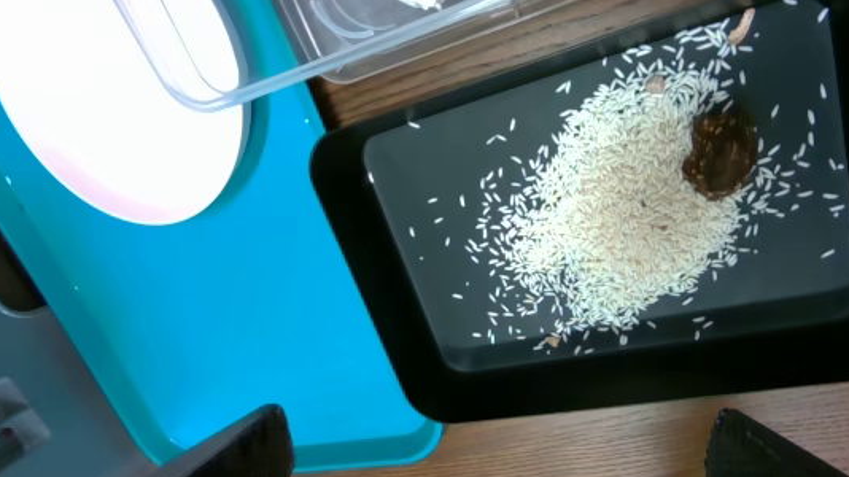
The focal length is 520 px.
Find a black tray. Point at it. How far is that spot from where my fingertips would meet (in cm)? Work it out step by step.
Where the fingertips would meet: pixel (495, 435), depth: about 9.5 cm
Black tray: pixel (824, 326), depth: about 27.8 cm
Ahead = object depth - fingertip depth = 27.8 - 9.5 = 18.3 cm
Right of the fingertips: about 17.8 cm
Down from the fingertips: about 0.9 cm
Total distance = sqrt(ahead^2 + right^2 + down^2) = sqrt(18.3^2 + 17.8^2 + 0.9^2) = 25.5 cm
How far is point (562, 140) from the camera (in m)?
0.277
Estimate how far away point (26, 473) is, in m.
0.394
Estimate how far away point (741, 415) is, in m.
0.088
